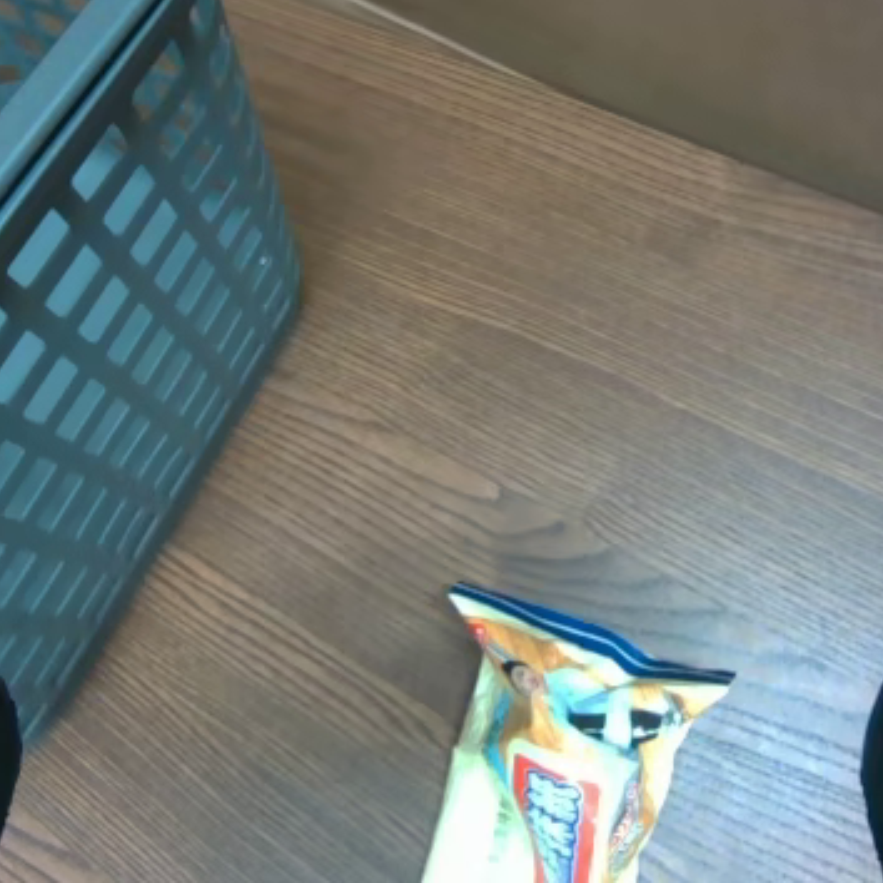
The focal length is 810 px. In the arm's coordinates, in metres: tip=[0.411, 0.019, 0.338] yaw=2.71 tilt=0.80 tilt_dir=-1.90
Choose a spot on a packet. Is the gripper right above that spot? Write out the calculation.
Packet: pixel (582, 709)
Going straight down, the gripper lands at: (491, 722)
Offset right in the picture ≈ 0.040 m
Offset up in the picture ≈ 0.005 m
Picture right, in the arm's axes = (cos(yaw), sin(yaw)) = (cos(2.71), sin(2.71)) = (-0.908, 0.418)
Picture up, in the arm's axes = (-sin(yaw), cos(yaw)) = (-0.418, -0.908)
Move = offset right * picture right + offset up * picture up = 0.040 * (-0.908, 0.418) + 0.005 * (-0.418, -0.908) = (-0.038, 0.012) m
Goal = tip + move = (0.411, 0.019) + (-0.038, 0.012) = (0.373, 0.031) m
Distance to move = sqrt((-0.038)^2 + 0.012^2) = 0.040 m
Lined up (within 0.02 m)? 0.040 >= 0.02, so no
